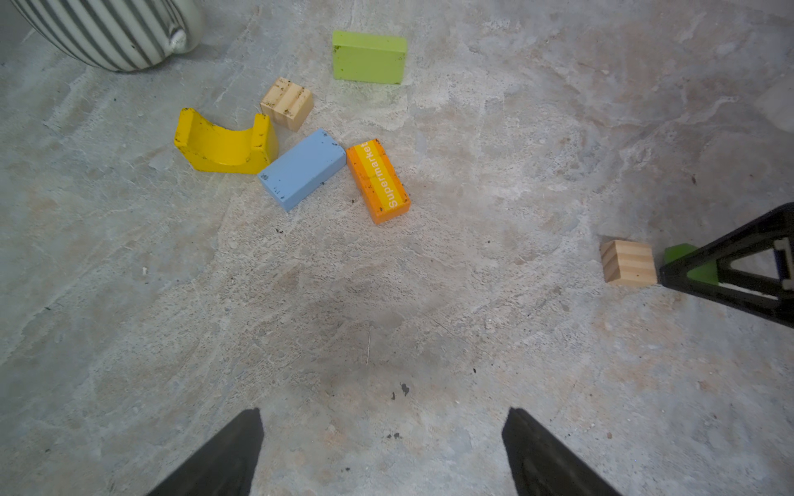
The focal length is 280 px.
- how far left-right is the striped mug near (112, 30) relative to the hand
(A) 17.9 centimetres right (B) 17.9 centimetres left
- B
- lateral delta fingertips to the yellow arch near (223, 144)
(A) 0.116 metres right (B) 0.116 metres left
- B
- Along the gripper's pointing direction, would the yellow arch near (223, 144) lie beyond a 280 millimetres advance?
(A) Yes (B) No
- B
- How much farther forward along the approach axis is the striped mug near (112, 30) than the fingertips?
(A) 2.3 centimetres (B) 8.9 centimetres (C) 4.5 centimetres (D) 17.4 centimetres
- D
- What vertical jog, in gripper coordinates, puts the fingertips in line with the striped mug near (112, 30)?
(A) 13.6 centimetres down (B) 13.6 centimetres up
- B
